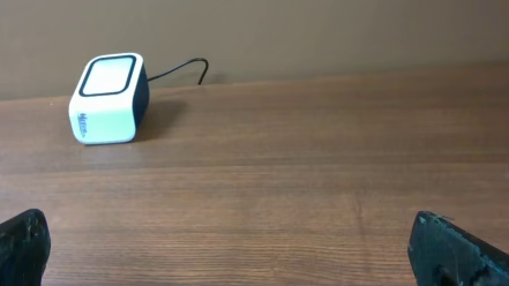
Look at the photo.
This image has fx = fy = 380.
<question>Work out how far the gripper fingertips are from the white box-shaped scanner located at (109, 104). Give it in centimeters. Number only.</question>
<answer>42.4</answer>
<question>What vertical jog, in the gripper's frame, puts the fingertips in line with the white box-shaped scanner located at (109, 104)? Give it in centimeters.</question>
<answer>down: 14.7</answer>
